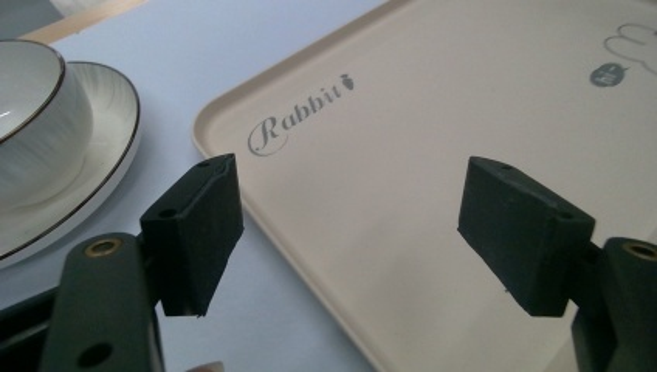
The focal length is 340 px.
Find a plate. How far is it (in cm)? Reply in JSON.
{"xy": [34, 223], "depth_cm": 21.0}
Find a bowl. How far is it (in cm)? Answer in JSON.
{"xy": [47, 118], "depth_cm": 17.6}
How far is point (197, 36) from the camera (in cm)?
33.3
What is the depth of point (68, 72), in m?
0.20
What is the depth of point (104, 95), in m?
0.26
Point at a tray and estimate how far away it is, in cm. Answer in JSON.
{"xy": [507, 81], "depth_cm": 25.2}
